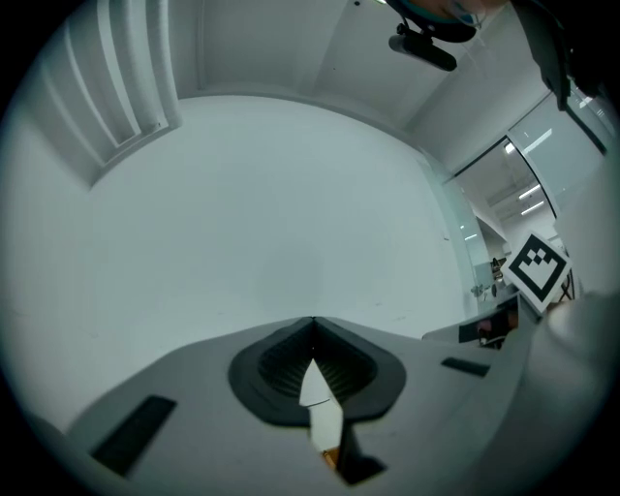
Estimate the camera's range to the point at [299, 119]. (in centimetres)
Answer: 79.9 centimetres
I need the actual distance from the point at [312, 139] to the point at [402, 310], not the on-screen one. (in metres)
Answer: 0.992 metres
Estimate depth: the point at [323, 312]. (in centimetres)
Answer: 45.1 centimetres
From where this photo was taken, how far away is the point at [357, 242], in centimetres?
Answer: 57.8 centimetres
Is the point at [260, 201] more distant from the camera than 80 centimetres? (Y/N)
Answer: N
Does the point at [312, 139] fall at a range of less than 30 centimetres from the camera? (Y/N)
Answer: N
